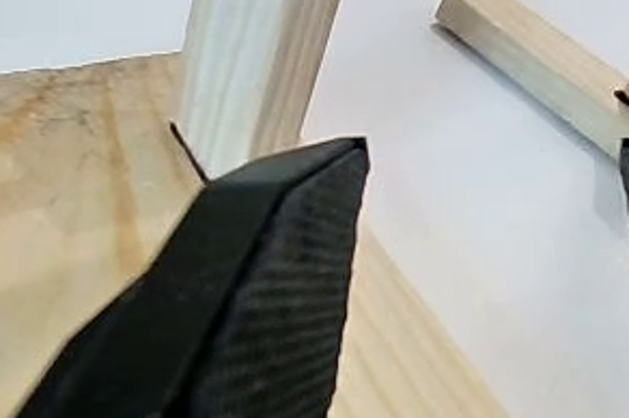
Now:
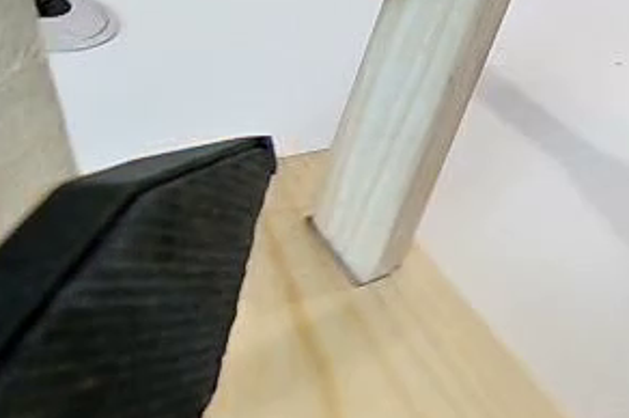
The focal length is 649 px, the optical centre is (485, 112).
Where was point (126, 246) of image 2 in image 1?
on the gripper
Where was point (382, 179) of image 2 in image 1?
[237, 69]
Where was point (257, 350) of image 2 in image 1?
[55, 275]
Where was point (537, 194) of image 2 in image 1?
[498, 113]
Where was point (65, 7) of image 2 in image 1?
out of view
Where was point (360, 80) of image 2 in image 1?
out of view
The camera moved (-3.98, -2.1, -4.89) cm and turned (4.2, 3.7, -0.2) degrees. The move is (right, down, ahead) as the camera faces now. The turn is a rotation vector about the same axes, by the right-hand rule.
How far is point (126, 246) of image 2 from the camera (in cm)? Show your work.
Match in image 1: it moves with the camera, so can't triangulate
Estimated depth ≈ 6.1 cm
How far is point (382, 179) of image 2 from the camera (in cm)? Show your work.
Match in image 1: (237, 69)
Lens distortion: small
Corrected for the turn = (237, 69) rotated by (-4.2, -3.7, 0.2) degrees = (188, 115)
Disparity in x = 188 - 382 = -194 px
Pixels from centre = 188 - 485 = -297 px
Depth = (focal length × move right - pixels from centre × move ahead) / disparity = (649 × (-3.98) - (-297) × (-4.89)) / (-194) = (-2583.02 - 1452.33) / (-194) = -4035.35 / (-194) = 20.8 cm
